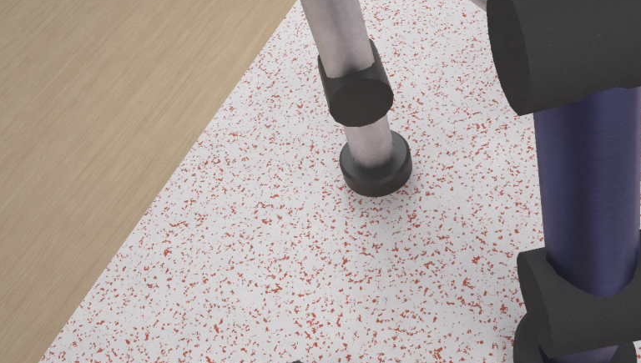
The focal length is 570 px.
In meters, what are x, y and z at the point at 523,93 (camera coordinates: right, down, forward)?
(0.116, -0.050, 0.325)

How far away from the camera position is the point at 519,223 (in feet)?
2.17

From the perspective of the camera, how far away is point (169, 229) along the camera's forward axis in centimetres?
78.1

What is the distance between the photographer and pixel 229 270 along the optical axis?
71.9cm

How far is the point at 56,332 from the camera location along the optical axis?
1708 millimetres

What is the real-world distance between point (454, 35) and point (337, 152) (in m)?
0.27

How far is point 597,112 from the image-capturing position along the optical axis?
327mm

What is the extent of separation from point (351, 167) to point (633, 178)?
40.0cm

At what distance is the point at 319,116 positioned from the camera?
0.84 m

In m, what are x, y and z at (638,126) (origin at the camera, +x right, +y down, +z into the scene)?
(0.191, -0.033, 0.343)

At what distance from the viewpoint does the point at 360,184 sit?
0.71 metres

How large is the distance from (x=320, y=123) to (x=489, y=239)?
0.30 metres

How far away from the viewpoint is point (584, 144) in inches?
13.40

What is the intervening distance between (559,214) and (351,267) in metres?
0.33

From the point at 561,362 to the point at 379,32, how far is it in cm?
58.8

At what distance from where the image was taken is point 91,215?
1.95 meters

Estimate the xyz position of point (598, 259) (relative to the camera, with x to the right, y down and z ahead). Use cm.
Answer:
(18.6, 5.2, 38.3)
